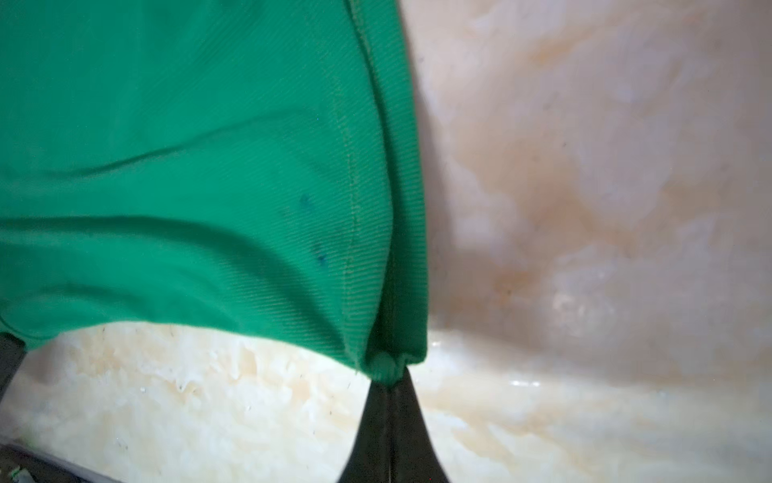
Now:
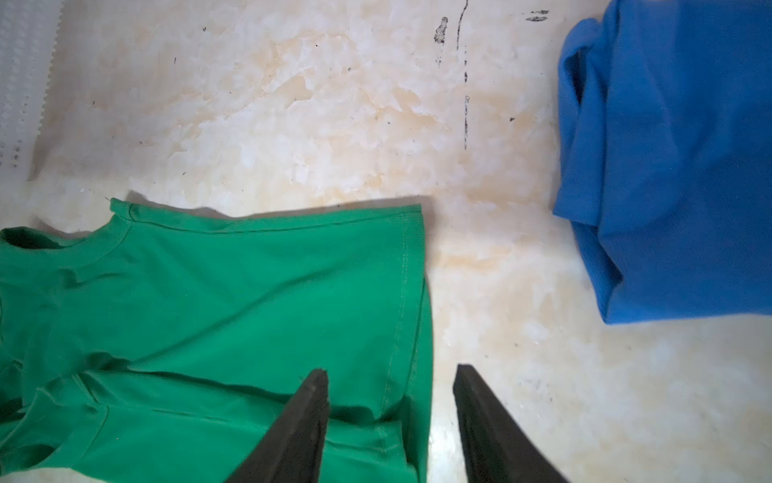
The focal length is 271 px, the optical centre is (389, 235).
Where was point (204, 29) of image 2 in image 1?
out of view
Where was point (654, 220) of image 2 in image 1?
out of view
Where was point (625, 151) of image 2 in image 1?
out of view
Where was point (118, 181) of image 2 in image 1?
out of view
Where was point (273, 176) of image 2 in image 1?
out of view
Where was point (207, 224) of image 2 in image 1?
out of view
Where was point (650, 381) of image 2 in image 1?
out of view
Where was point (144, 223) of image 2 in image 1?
out of view
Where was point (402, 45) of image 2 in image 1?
out of view
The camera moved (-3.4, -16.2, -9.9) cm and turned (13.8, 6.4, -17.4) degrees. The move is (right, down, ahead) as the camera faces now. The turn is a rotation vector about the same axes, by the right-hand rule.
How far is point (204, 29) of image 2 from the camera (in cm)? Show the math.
In image 1: out of view, so can't triangulate
Depth ~ 30.0 cm
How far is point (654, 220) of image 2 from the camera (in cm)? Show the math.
In image 1: out of view, so can't triangulate
Depth ~ 16.5 cm
